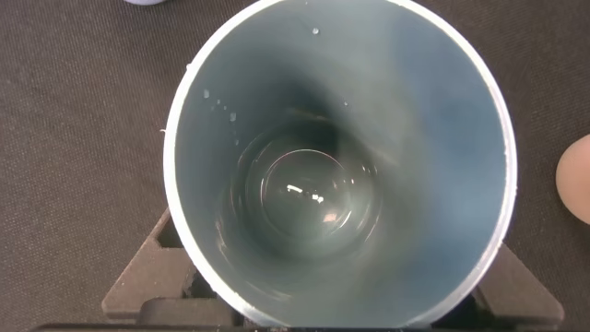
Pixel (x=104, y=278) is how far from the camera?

Estimated at 16.3 centimetres.

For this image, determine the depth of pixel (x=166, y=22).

About 18.0 centimetres.

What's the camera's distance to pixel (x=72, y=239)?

16.5 centimetres, roughly.

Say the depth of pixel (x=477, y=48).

Roughly 17.9 centimetres.

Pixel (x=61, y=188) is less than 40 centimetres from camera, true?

yep

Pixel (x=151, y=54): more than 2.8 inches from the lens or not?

yep

